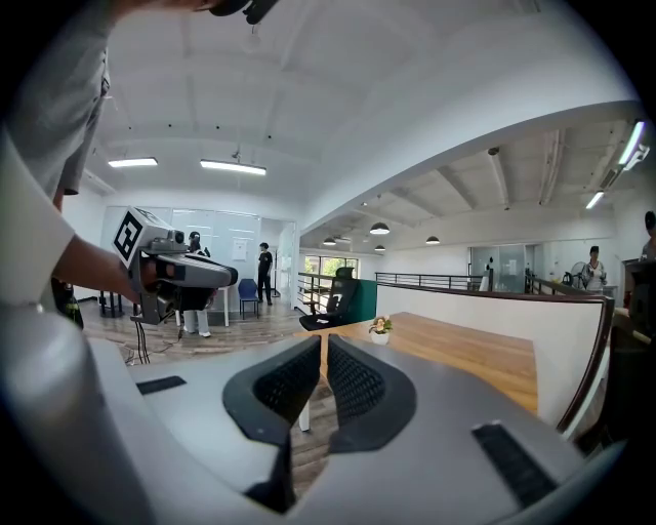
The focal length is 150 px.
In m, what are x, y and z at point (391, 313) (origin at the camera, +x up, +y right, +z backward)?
(-0.538, 0.623, -1.447)

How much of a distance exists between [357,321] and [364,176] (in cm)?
194.9

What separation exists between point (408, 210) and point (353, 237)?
2566mm

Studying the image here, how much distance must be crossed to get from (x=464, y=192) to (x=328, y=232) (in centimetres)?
529.5

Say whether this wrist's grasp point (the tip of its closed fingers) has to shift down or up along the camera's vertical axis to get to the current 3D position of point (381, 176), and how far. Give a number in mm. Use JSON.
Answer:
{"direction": "up", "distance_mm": 1060}

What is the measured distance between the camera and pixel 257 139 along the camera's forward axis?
2.615 metres

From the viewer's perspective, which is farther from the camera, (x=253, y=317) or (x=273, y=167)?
(x=273, y=167)

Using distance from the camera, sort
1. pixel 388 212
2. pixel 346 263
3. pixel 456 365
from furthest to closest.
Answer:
1. pixel 346 263
2. pixel 388 212
3. pixel 456 365

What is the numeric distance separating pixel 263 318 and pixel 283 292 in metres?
1.822

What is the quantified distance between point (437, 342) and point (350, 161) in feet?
8.745

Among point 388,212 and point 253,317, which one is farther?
point 388,212

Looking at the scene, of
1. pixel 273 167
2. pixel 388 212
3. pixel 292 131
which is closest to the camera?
pixel 292 131

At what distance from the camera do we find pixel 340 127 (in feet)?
8.027

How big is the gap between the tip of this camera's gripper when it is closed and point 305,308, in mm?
4008

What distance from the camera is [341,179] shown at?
2516 mm

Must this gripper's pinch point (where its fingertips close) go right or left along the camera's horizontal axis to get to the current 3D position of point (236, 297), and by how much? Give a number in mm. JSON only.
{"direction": "left", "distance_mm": 2165}

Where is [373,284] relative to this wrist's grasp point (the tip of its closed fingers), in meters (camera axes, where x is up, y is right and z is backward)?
(-0.230, 0.516, -1.609)

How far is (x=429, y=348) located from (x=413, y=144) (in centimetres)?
180.4

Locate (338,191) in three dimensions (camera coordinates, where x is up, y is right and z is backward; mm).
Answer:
(1208, 170, -2579)

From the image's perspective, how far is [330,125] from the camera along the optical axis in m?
2.406

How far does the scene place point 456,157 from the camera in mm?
1018

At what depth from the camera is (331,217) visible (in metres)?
3.147

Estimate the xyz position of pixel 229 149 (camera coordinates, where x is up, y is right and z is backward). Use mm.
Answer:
(2482, -2240, -2658)

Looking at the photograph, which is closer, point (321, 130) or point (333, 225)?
point (321, 130)

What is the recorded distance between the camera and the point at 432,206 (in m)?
5.117

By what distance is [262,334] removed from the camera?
7.641ft

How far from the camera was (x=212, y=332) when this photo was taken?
2.052m
